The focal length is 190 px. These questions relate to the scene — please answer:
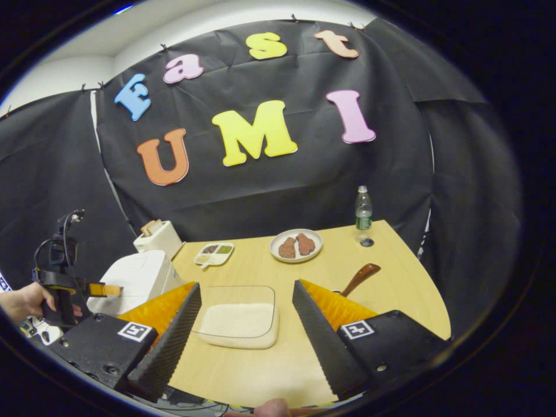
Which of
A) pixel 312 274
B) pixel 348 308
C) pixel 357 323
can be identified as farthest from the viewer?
pixel 312 274

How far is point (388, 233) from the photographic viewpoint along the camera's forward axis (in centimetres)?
66.5

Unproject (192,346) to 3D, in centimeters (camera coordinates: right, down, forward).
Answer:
(-18.7, 38.7, 30.1)

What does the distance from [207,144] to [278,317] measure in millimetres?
865

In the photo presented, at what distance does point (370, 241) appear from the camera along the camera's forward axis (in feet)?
2.12

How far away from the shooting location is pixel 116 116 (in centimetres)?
65.8

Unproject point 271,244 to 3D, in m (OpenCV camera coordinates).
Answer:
(-0.023, 0.161, 0.724)

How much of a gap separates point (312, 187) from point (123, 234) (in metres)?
1.07

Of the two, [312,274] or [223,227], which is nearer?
[312,274]

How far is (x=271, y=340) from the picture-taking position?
302mm

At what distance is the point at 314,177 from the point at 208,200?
1.763 ft

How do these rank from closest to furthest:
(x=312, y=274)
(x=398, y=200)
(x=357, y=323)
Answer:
1. (x=357, y=323)
2. (x=312, y=274)
3. (x=398, y=200)

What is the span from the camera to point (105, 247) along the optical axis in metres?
0.73

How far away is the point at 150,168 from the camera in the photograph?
32.37 inches

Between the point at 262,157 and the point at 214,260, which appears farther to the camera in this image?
the point at 262,157

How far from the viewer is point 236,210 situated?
91.3 cm

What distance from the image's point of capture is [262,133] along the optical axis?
819 mm

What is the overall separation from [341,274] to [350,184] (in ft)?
1.71

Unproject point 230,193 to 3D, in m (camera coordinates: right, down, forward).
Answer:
(-0.232, -0.086, 0.890)

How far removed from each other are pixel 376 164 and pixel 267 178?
56.3cm

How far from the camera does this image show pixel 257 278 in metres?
0.57

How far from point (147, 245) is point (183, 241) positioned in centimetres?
34.2

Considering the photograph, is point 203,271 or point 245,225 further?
point 245,225
